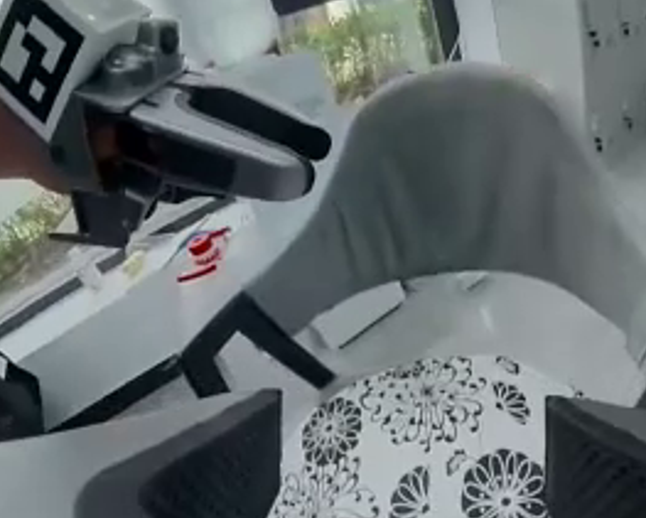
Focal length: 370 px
Q1. Between the surface at (485,136) and the surface at (399,57), what's the distance?
A1. 158.8 cm

Q2. How far into the scene is the surface at (180,131), counting from the camera?
A2. 18.2 cm

Q3. Which is at a greater distance from the camera, the surface at (465,50) or the surface at (529,340)?
A3. The surface at (465,50)

Q4. What's the distance to the surface at (534,111) from the camera position?
A4. 30.5 cm

Q5. Looking at this photo, is the surface at (399,57) or the surface at (485,136) farther from where the picture was taken?
A5. The surface at (399,57)

Q6. Measure the straight-line distance from the surface at (180,131) to the surface at (534,111).
A6. 31.4 cm

